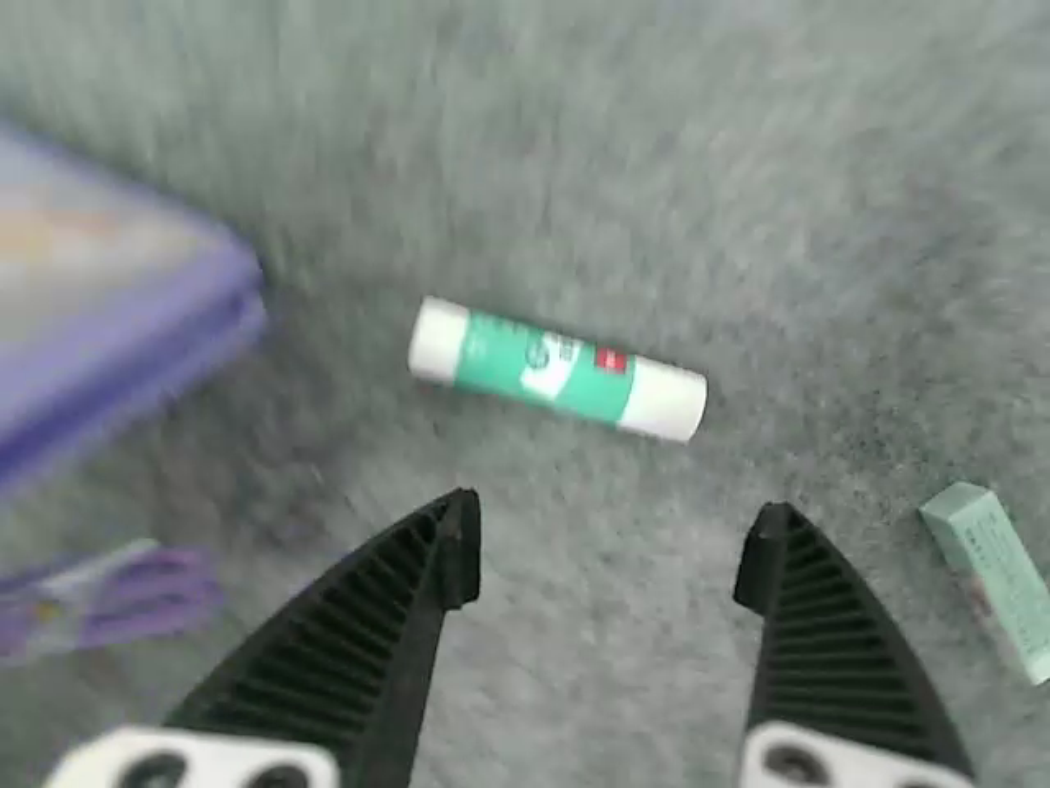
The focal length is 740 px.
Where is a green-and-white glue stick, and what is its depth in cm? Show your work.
Location: (558, 370)
Endpoints: (411, 333), (702, 414)
Apparent span = sqrt((702 - 411)**2 + (414 - 333)**2) = 302 px
Real span ~ 8.7 cm
Distance from the camera = focal length * real span / apparent span = 740 * 8.7 / 302 = 21.3 cm
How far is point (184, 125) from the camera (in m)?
0.22
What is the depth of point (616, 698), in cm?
22.5
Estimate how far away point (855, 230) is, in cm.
23.2
